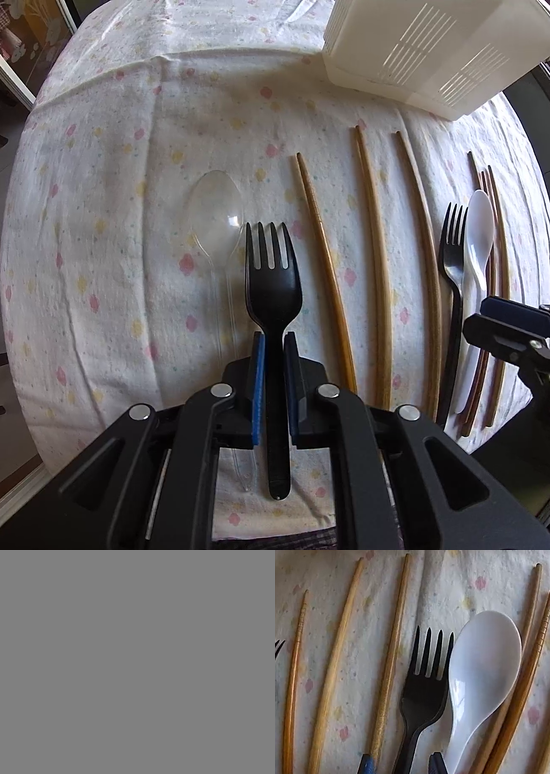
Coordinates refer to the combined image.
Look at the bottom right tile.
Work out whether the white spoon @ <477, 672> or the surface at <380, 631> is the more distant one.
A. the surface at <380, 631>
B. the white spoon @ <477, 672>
A
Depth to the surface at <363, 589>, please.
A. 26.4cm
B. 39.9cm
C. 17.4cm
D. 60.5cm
C
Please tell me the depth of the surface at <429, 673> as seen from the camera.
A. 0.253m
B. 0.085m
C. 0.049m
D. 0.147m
D
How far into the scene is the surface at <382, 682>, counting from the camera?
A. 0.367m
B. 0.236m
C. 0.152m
C
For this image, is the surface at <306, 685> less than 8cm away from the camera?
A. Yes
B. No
B
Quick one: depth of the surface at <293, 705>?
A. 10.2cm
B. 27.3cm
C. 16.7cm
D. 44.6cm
C
